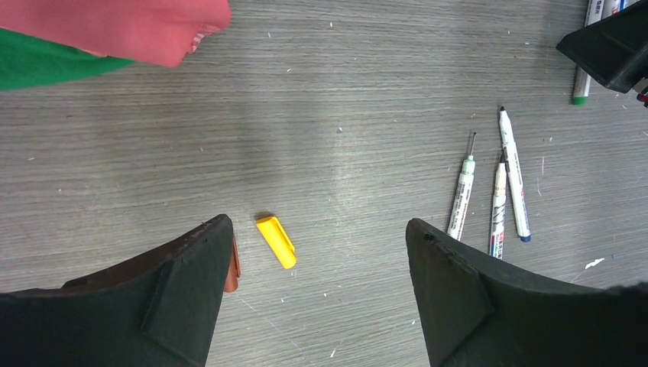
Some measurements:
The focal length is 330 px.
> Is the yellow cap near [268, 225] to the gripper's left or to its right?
Left
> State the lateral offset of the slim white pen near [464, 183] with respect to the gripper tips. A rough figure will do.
12 cm right
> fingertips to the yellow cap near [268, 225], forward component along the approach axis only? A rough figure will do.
4 cm
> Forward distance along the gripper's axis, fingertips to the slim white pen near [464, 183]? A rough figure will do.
9 cm
